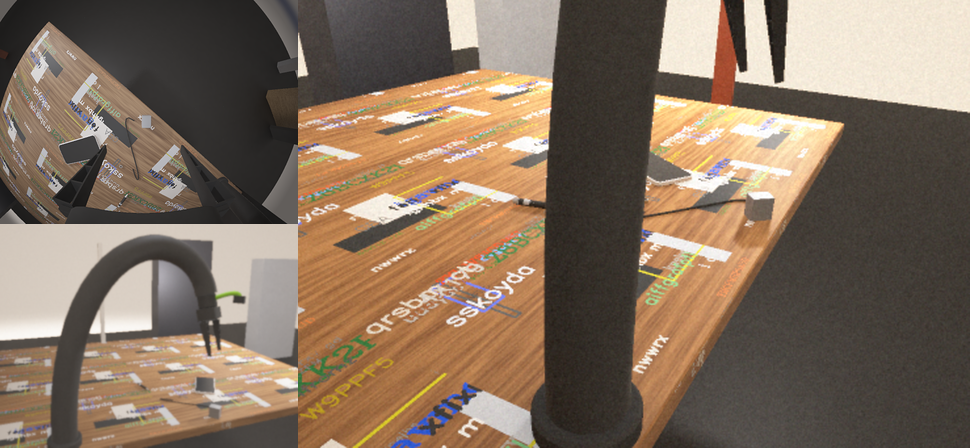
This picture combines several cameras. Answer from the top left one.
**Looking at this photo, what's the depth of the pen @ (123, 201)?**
approx. 13.8 inches

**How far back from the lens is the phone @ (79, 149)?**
approx. 12.9 inches

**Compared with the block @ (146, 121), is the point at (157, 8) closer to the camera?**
no

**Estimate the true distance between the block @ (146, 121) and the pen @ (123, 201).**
approx. 12.6 inches

